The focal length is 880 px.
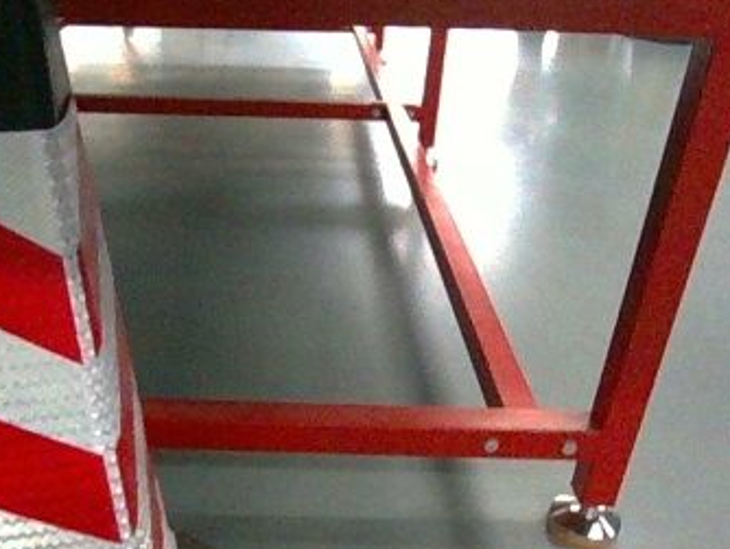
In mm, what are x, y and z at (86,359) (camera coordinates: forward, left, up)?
(496, 163, -49)

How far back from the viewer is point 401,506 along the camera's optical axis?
96.7 cm

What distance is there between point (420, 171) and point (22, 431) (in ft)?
3.861

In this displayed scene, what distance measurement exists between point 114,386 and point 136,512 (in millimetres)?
92

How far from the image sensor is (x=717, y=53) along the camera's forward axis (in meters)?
0.726

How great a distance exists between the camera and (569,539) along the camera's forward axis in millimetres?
930

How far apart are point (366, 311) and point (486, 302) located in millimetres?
300

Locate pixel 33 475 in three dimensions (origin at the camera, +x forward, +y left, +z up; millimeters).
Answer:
(507, 202, -122)

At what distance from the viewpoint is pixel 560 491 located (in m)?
1.017

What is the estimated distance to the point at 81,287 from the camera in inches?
19.25

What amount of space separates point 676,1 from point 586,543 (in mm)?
533

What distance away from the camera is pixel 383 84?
2245mm

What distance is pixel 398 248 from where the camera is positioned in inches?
64.68

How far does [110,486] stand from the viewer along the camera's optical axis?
52.3 cm

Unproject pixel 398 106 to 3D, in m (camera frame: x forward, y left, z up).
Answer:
(2.054, -0.070, 0.374)

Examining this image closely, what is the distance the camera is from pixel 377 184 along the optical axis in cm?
199.0
